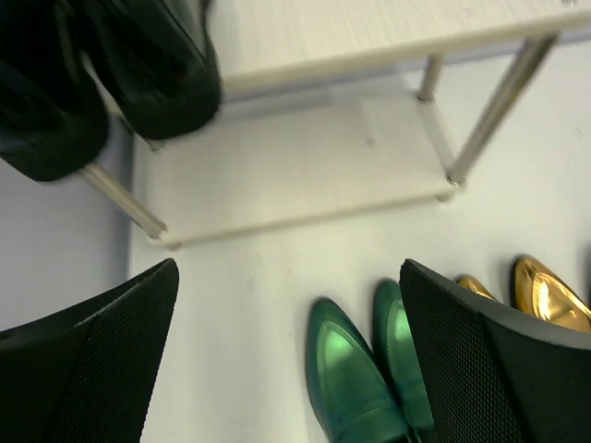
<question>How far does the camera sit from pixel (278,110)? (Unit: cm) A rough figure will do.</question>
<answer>Somewhere near 65 centimetres.</answer>
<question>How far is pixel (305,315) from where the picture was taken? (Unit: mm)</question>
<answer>540 millimetres from the camera.</answer>
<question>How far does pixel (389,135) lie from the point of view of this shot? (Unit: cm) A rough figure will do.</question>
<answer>59 centimetres or so.</answer>
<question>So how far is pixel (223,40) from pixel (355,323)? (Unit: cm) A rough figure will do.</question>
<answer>Around 41 centimetres, point to point.</answer>
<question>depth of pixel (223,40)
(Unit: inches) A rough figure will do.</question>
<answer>It's roughly 12 inches from the lens.</answer>
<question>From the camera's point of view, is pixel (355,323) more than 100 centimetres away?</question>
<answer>No.</answer>
